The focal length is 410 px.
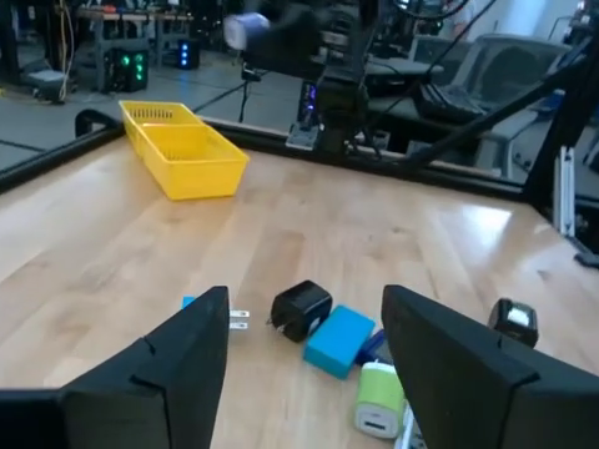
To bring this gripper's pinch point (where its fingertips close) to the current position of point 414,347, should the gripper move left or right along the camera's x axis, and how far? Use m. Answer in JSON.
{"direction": "right", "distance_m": 0.024}

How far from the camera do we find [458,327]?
8.0 cm

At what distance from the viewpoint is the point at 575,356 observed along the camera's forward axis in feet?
1.217

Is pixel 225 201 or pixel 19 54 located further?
pixel 19 54

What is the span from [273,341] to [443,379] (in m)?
0.250

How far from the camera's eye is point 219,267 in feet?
1.279

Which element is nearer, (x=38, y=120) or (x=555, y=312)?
(x=555, y=312)

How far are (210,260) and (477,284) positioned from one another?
28.7 cm

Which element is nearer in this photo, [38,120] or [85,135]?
[85,135]

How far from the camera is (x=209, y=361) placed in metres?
0.081

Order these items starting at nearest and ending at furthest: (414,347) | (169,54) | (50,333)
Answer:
1. (414,347)
2. (50,333)
3. (169,54)

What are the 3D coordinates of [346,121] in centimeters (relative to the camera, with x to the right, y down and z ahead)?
(8.0, -18.1, 72.0)

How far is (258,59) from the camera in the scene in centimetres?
43.6

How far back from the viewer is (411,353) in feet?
0.296

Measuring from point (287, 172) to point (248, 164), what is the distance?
66 millimetres

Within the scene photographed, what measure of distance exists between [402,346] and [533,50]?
1.969 m

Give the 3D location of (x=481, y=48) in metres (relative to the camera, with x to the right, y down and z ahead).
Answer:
(0.751, -0.736, 1.746)

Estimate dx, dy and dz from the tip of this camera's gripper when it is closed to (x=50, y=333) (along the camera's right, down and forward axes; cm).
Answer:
(-18.2, 5.9, 16.7)

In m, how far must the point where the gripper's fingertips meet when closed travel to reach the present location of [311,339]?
0.202

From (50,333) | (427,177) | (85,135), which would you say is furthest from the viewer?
(427,177)

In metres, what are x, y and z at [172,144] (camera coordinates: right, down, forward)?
(-0.193, -0.122, 0.601)

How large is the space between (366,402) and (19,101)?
4.593m

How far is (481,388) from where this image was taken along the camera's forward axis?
2.64 inches

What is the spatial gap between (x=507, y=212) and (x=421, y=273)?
0.310 meters

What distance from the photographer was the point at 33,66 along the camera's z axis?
4.085m

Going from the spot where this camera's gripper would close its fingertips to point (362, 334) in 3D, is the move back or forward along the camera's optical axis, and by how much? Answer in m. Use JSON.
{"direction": "forward", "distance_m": 0.208}

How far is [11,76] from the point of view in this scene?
3885 mm
